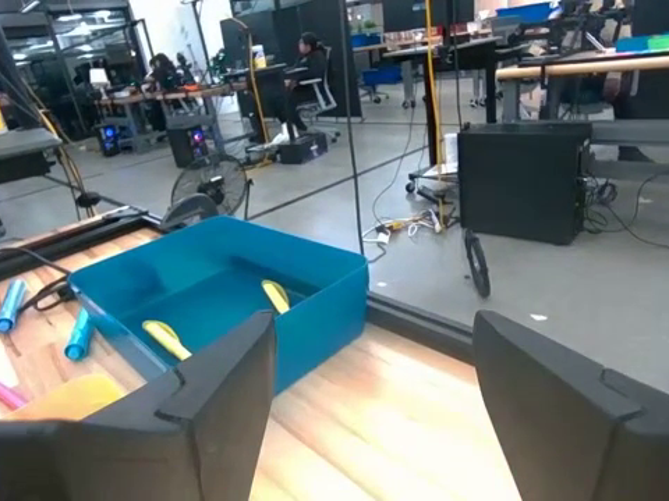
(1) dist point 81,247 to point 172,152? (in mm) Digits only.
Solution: 5230
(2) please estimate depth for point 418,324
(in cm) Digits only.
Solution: 38.1
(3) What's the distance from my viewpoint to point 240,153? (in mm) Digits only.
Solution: 5304
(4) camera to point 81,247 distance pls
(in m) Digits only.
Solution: 0.716
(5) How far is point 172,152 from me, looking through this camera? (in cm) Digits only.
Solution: 555.1
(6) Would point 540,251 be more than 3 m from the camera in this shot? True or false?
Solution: false
